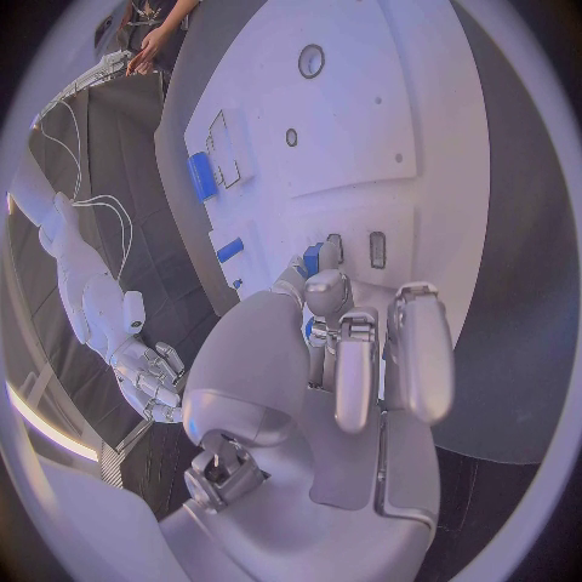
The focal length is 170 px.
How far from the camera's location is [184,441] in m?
0.64

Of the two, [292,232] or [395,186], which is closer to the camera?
[395,186]

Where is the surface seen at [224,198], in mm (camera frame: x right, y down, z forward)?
(-105, -116, 221)

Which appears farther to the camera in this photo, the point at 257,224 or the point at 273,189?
the point at 257,224

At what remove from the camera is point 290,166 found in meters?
0.12

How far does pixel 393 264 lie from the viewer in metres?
0.11

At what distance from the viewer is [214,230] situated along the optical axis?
271mm

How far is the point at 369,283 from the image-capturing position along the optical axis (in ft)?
0.43

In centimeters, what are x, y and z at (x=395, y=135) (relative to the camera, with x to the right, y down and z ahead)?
(6.0, -7.5, 6.8)

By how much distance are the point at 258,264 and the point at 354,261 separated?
136 mm

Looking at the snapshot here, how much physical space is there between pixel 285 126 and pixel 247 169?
0.06m

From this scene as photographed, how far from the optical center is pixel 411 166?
0.233 feet

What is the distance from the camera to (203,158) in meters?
0.19

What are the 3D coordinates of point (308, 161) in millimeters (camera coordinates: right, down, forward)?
(12, -83, 113)

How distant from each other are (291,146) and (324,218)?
0.188ft

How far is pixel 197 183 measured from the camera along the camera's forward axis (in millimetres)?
198

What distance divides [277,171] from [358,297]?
126 millimetres

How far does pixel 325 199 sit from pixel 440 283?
105 mm

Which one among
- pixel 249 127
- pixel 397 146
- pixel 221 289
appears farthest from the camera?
pixel 221 289

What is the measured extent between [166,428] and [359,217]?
1242 mm

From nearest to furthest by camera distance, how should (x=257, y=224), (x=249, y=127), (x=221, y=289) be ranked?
(x=249, y=127)
(x=257, y=224)
(x=221, y=289)

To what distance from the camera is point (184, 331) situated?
1039 mm
